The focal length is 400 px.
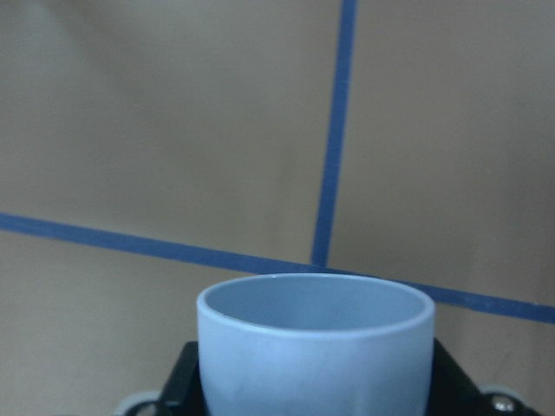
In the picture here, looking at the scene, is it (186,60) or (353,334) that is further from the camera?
(186,60)

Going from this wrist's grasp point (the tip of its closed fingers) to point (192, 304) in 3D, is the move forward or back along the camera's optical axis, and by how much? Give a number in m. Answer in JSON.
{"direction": "forward", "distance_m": 0.067}

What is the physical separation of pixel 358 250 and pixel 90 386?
168mm

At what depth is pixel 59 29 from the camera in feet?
0.80

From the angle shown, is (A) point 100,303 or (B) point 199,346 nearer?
(B) point 199,346

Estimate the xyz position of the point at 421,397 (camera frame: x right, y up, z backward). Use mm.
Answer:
(46, -61, -130)

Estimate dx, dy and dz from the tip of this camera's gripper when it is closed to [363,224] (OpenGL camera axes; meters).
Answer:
(0.037, 0.049, -0.074)

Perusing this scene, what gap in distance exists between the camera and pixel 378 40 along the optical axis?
0.805ft

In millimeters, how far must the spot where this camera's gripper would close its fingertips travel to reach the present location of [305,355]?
45

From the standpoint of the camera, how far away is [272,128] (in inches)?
9.40

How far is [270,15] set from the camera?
0.808 ft

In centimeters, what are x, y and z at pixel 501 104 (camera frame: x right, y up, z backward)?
(13.5, 6.4, -24.2)

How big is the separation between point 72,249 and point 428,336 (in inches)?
7.63

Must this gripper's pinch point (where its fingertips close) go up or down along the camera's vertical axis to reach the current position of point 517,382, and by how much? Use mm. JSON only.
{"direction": "down", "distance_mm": 40}

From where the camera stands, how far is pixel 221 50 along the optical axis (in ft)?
0.80

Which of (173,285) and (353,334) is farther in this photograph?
(173,285)

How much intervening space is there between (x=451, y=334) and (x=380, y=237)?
0.222ft

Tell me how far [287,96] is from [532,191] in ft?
0.51

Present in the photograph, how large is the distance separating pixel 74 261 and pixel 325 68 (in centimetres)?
18.5

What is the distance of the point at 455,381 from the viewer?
11.7 cm

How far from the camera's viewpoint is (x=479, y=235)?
0.23m

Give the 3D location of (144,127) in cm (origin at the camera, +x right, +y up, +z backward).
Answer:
(-7.9, 4.8, -23.7)

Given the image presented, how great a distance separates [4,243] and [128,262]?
2.84 inches

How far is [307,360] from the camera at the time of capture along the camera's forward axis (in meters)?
0.12

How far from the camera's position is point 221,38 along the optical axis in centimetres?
24.4
